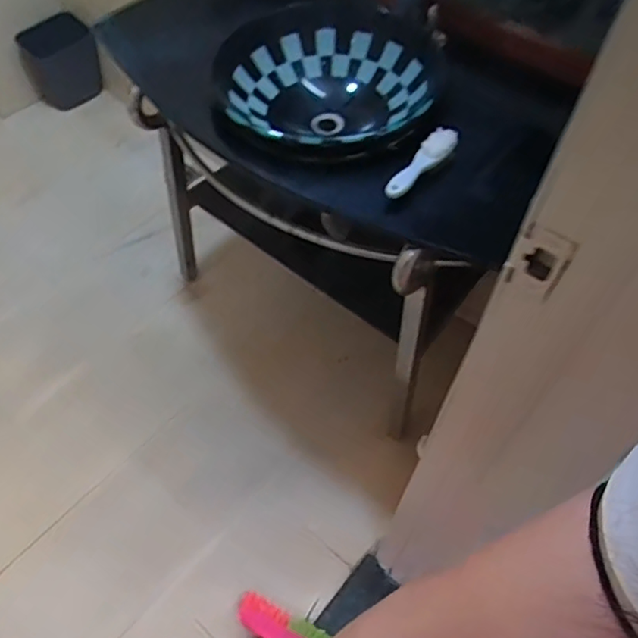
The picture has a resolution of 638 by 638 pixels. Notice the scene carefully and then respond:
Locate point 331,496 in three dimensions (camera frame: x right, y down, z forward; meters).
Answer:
(0.031, 0.438, 1.431)

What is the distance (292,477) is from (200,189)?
2.505 feet

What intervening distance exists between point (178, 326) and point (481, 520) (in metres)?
1.08

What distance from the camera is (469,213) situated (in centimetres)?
93.1

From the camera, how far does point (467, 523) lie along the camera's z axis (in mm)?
1017

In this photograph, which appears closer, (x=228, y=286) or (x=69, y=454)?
(x=69, y=454)

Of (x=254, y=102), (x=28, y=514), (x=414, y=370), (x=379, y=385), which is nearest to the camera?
(x=254, y=102)

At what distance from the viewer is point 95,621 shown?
126.2 cm

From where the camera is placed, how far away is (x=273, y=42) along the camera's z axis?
3.690ft

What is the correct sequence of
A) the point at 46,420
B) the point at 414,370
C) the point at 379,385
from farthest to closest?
the point at 379,385, the point at 46,420, the point at 414,370

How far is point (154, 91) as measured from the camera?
1035 mm

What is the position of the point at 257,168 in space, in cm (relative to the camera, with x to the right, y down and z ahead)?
(-10.0, -24.4, 94.0)

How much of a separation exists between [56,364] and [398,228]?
1.21 metres

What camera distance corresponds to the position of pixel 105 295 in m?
1.74

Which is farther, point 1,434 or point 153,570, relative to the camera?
point 1,434

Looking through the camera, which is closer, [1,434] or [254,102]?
[254,102]

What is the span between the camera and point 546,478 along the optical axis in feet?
2.94

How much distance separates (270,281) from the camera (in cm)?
162.5

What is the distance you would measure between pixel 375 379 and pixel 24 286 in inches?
42.80

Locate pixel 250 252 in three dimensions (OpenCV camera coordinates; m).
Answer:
(-0.183, -0.177, 1.547)

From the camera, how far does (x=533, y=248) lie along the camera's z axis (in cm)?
45.2

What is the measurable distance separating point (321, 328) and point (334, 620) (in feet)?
2.59

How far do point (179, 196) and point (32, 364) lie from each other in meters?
0.67
